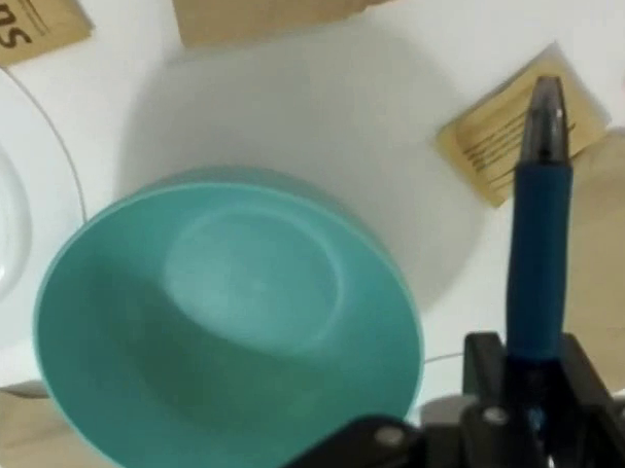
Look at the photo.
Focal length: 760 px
- For my lab report, what is the width of the dark blue pen in cm? Just the number.
= 1.1
- The dark blue pen: how long in cm? Just the number.
= 5.8
- Estimate depth: the teal bowl. In cm, please. Just the number.
= 38.7
- How far do you reckon the teal bowl at <227, 330> is from the dark blue pen at <543, 176> in cm? Just the number.
= 26.8
